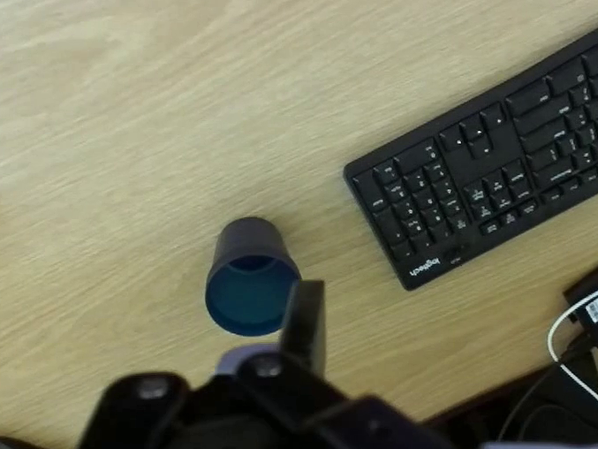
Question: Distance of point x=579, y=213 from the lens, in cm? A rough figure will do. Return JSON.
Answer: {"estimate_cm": 61}

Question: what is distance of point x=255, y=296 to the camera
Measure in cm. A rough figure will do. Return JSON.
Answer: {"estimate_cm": 53}

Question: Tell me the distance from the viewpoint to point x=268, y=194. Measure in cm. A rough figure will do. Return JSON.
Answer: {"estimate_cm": 56}

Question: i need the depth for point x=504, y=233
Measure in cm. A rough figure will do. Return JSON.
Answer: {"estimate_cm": 59}

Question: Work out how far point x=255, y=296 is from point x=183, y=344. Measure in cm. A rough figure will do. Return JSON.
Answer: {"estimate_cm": 13}

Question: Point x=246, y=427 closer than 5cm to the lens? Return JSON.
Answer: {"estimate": false}

